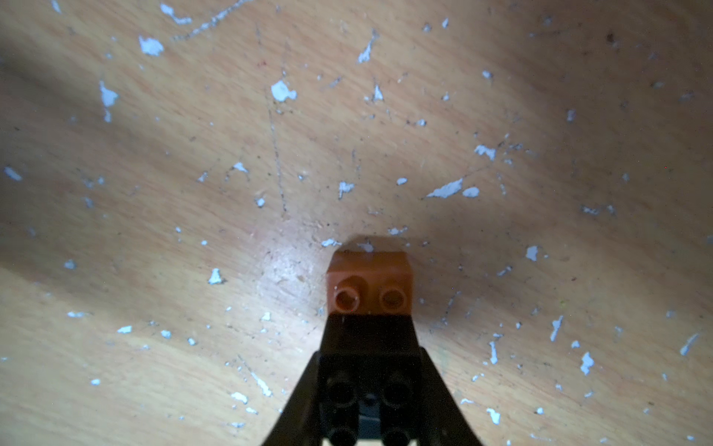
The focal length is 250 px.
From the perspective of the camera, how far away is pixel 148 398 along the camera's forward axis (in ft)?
0.42

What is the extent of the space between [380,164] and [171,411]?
15.8 cm

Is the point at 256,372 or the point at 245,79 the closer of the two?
the point at 245,79

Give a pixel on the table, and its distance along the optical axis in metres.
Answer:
(193,154), 0.101 metres

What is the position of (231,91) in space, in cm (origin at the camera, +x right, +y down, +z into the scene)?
(-4.9, -4.6, 9.5)

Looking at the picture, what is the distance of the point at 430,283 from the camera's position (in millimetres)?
111

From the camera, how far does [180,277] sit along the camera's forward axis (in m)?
0.11

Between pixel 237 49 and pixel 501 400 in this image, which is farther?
pixel 501 400

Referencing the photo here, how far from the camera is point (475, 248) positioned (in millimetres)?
107

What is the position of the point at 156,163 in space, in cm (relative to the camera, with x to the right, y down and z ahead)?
(-8.3, -2.2, 10.2)

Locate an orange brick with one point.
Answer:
(368,281)

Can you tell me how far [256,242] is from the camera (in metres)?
0.11

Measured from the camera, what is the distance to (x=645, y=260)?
10.7cm

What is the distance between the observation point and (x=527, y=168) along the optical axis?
99 mm

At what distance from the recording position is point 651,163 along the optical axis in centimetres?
9.8

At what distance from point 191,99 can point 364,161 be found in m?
0.07

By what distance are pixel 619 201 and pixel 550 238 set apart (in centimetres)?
3.0

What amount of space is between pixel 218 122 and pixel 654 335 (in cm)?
21.0

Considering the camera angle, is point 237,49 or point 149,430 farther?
point 149,430

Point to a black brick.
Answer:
(368, 339)
